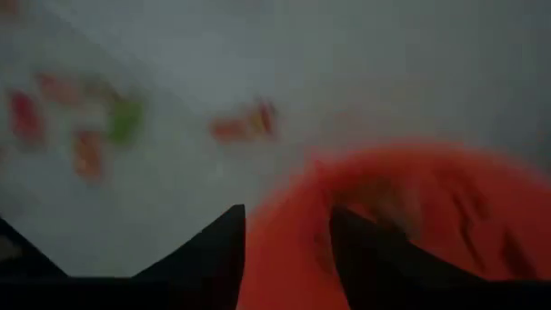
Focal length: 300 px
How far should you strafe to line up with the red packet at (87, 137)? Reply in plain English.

For the red packet at (87, 137): 17 cm to the left.

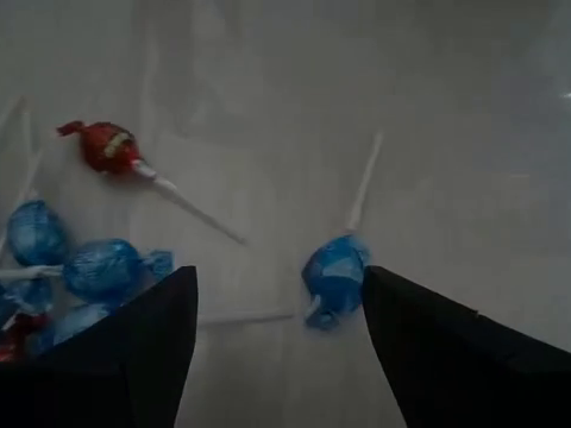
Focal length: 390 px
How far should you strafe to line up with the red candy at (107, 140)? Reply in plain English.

For the red candy at (107, 140): 7 cm to the left.

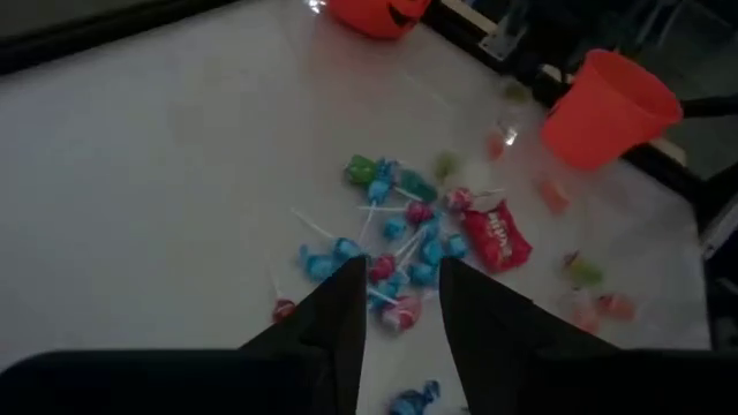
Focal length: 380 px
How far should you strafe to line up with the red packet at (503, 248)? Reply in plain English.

For the red packet at (503, 248): 13 cm to the right.

